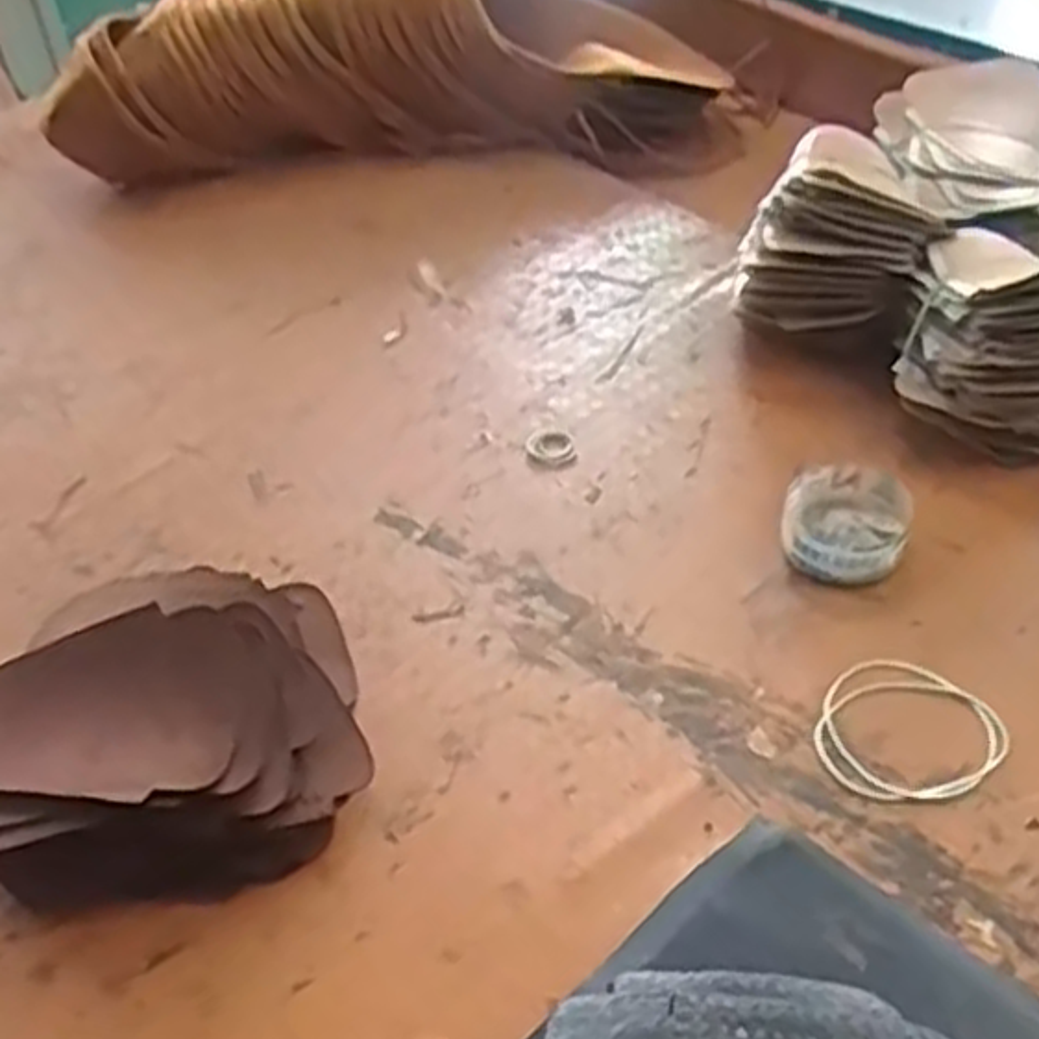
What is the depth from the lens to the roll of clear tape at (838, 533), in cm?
63.0
